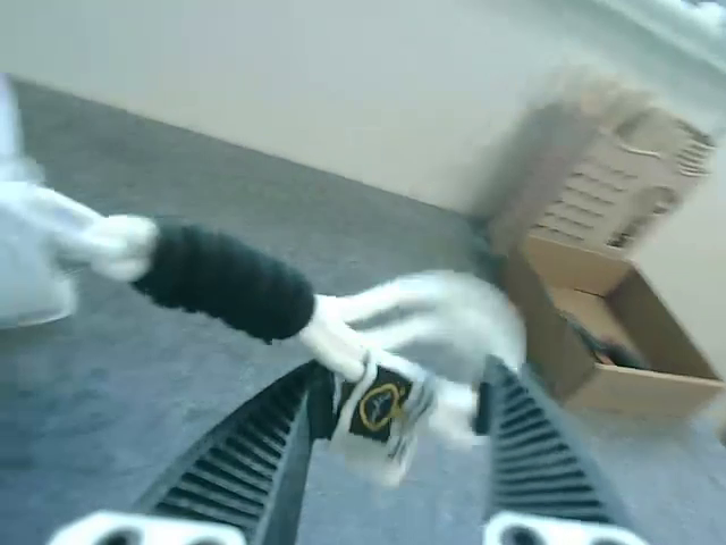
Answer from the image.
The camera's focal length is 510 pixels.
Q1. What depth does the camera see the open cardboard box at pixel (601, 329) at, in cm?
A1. 57.1 centimeters

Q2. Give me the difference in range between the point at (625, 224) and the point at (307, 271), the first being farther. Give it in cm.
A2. 17.9 centimeters

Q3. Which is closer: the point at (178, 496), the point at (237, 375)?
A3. The point at (178, 496)

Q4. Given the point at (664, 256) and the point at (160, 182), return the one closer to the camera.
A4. The point at (160, 182)

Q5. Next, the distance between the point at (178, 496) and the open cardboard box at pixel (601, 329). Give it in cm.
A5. 56.5 centimeters

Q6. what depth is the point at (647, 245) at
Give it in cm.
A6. 66.0 centimeters

